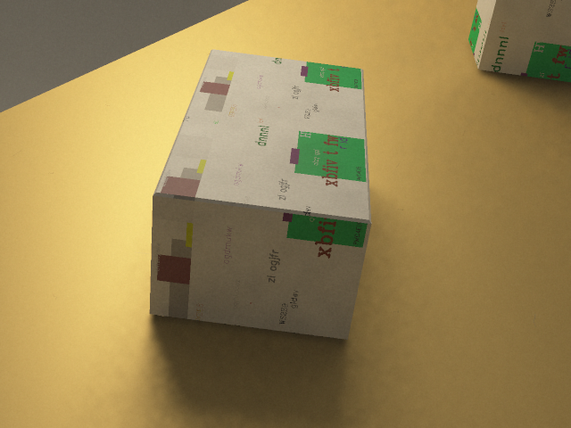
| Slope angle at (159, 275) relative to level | 90° |
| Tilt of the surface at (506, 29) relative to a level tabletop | 90° |
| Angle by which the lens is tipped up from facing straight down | 58° |
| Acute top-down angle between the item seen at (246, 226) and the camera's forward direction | 0° |
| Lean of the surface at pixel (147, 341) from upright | 90° |
